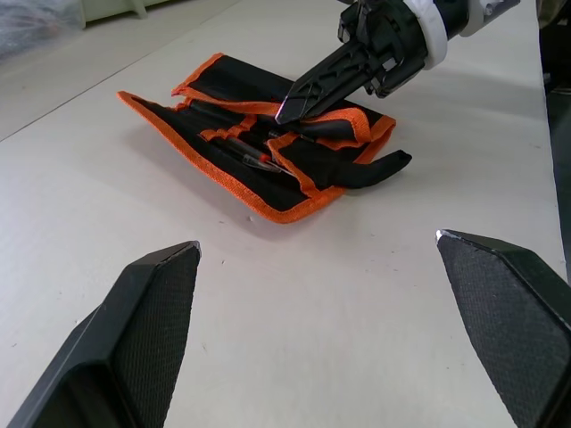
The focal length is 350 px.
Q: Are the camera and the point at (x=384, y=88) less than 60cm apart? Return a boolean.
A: True
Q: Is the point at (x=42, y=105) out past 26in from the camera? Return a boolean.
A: False
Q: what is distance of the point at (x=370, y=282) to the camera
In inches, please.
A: The point at (x=370, y=282) sits about 6.8in away.
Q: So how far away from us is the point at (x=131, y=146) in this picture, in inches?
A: It's 9.3in away.
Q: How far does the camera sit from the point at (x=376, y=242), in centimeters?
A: I'd estimate 19.0cm.
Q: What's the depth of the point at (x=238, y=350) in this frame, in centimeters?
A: Depth: 14.4cm.
